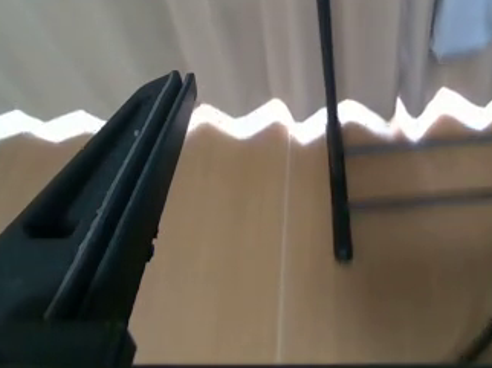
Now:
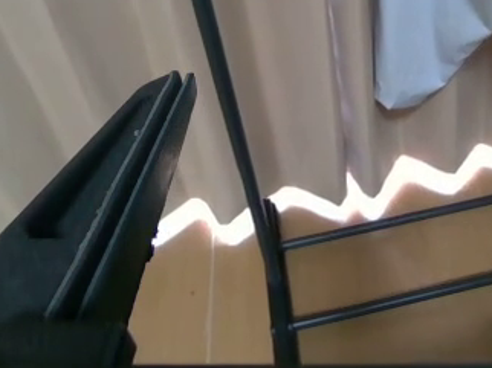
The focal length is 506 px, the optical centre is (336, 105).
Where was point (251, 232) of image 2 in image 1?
[318, 137]
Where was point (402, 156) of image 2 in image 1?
[444, 88]
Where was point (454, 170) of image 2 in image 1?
[484, 104]
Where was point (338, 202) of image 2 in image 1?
[387, 119]
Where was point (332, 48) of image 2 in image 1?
[402, 8]
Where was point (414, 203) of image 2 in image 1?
[448, 132]
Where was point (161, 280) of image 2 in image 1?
[245, 166]
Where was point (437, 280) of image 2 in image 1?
[457, 191]
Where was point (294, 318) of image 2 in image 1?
[349, 208]
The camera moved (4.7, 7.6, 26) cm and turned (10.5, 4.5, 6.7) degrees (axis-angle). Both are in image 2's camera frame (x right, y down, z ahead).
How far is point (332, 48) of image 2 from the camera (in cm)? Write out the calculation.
Match in image 1: (402, 8)
Lens distortion: small
With the camera's turn undone = (402, 8) rotated by (-10.5, -4.5, -6.7) degrees = (355, 98)
Parallax in y = 98 - 48 = 50 px
Pixels from centre = 98 - 105 = -7 px
Depth = (focal length * move down - pixels from centre * move ahead) / parallax = (506 * 7.6 - (-7) * 26) / 50 = (3845.6 - (-182)) / 50 = 4027.6 / 50 = 80.6 cm
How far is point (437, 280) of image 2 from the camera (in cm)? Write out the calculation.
Match in image 1: (457, 191)
Lens distortion: small
With the camera's turn undone = (457, 191) rotated by (-10.5, -4.5, -6.7) degrees = (435, 275)
Parallax in y = 275 - 280 = -5 px, too small to triangulate
Depth ~ 89.8 cm
